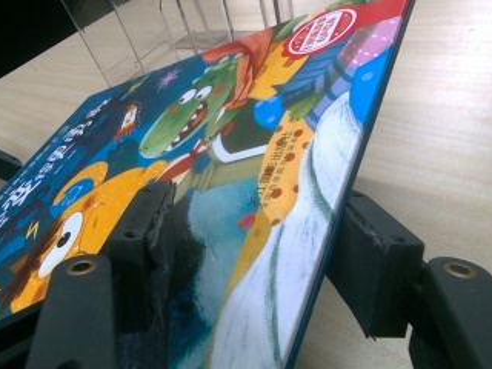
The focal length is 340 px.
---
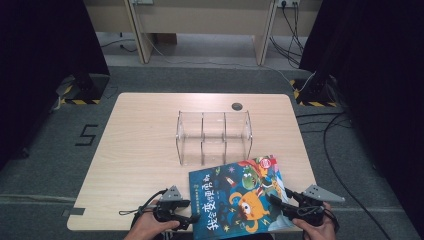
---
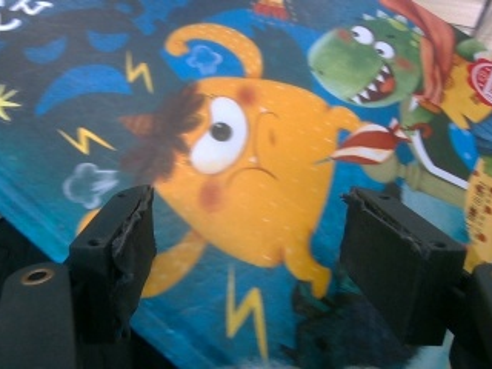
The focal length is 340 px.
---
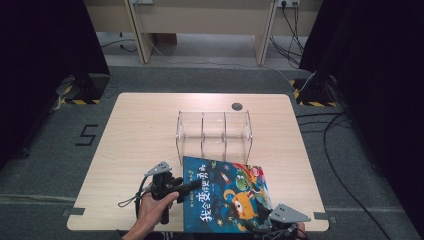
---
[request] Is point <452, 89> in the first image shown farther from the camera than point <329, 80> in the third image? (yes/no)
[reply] yes
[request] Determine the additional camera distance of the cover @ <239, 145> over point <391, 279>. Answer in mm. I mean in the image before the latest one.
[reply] 53 mm
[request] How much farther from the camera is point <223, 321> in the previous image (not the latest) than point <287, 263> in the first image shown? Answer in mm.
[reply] 27 mm
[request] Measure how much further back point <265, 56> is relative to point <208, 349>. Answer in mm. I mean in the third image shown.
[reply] 50 mm
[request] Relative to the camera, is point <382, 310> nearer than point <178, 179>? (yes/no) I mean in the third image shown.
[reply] yes
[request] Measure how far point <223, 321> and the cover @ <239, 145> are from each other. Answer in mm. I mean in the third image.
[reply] 64 mm
